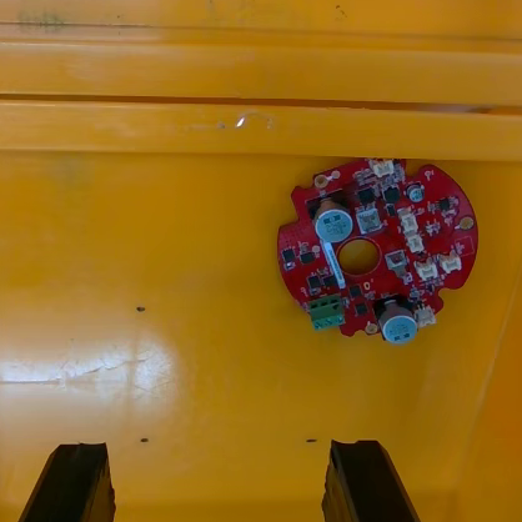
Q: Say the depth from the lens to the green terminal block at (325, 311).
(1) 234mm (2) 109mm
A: (1) 234mm
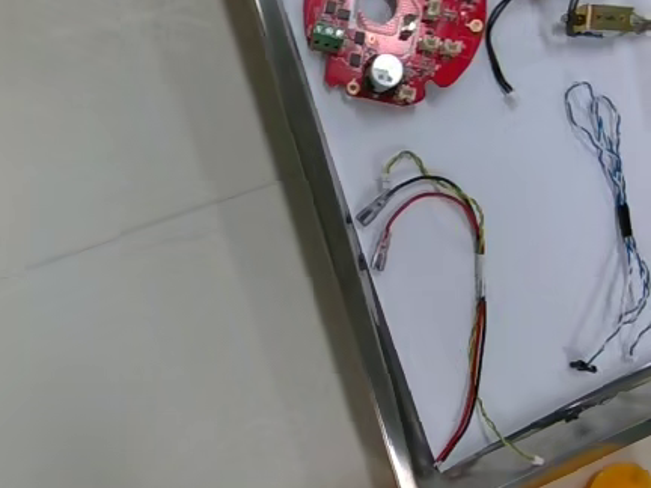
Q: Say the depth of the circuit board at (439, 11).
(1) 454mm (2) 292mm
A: (2) 292mm
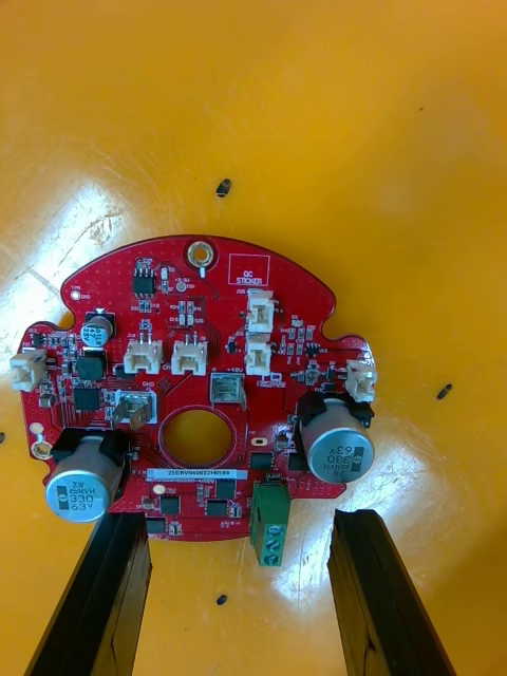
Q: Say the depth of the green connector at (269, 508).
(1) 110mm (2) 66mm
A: (1) 110mm
